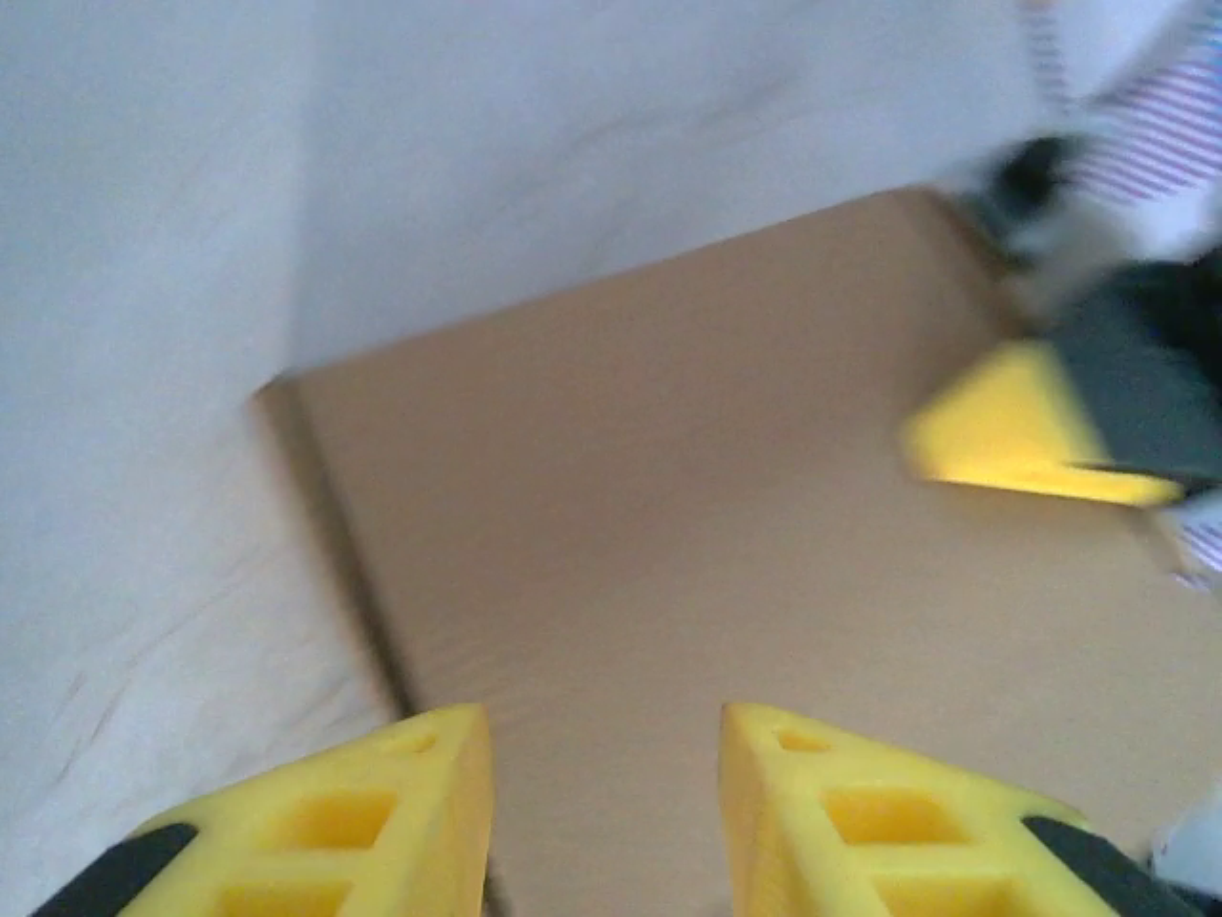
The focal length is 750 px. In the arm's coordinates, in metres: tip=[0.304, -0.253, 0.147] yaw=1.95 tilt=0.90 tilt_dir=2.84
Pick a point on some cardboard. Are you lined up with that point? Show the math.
Cardboard: pixel (634, 505)
Spot straight below the gripper: (295, 676)
Error right in the picture ≈ 0.055 m
Error up in the picture ≈ 0.041 m
Picture right, in the arm's axes = (cos(yaw), sin(yaw)) = (cos(1.95), sin(1.95)) = (-0.370, 0.929)
Picture up, in the arm's axes = (-sin(yaw), cos(yaw)) = (-0.929, -0.370)
Move = error right * picture right + error up * picture up = 0.055 * (-0.370, 0.929) + 0.041 * (-0.929, -0.370) = (-0.058, 0.036) m
New position = tip + move = (0.304, -0.253) + (-0.058, 0.036) = (0.246, -0.217) m
Distance to move = sqrt((-0.058)^2 + 0.036^2) = 0.068 m
Lined up (within 0.02 m)? 0.068 >= 0.02, so no
